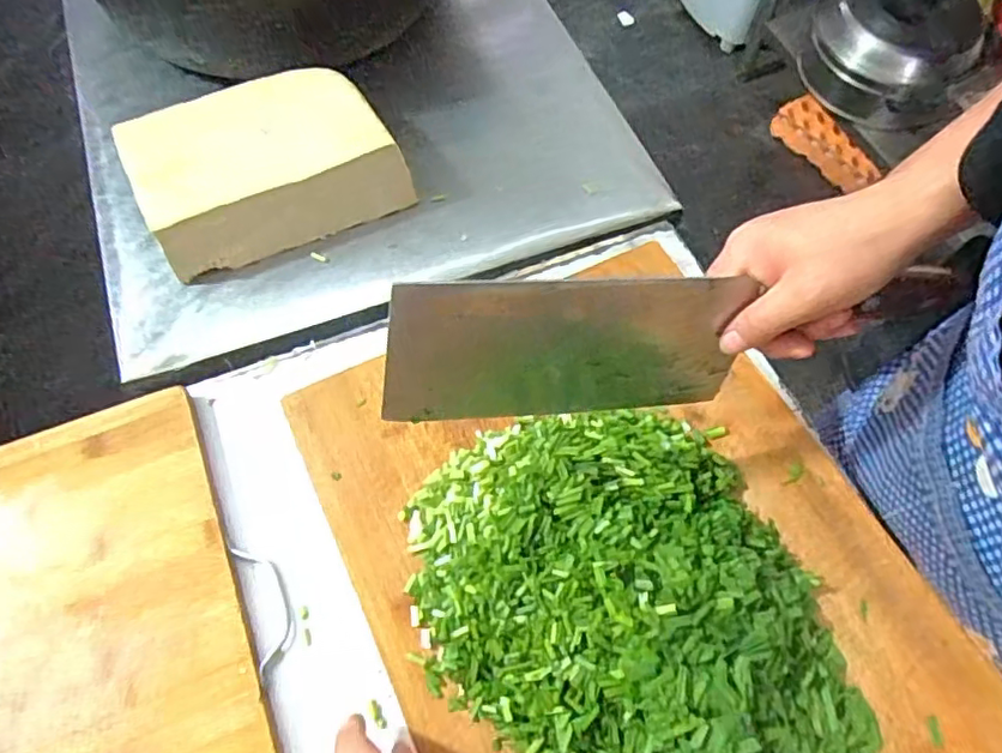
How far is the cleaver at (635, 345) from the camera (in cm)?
38.2
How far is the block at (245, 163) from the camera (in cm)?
58.4
